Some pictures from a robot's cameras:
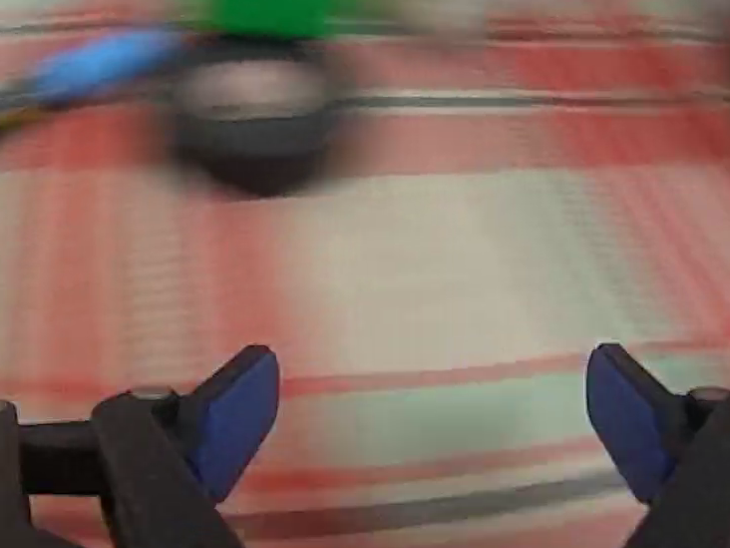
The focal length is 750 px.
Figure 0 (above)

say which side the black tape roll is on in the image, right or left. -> left
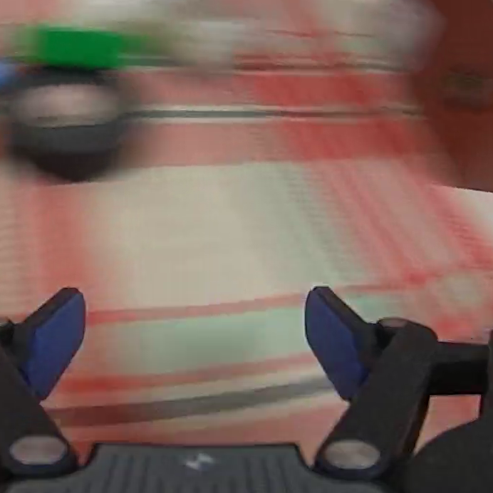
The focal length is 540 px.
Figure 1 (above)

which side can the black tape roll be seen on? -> left
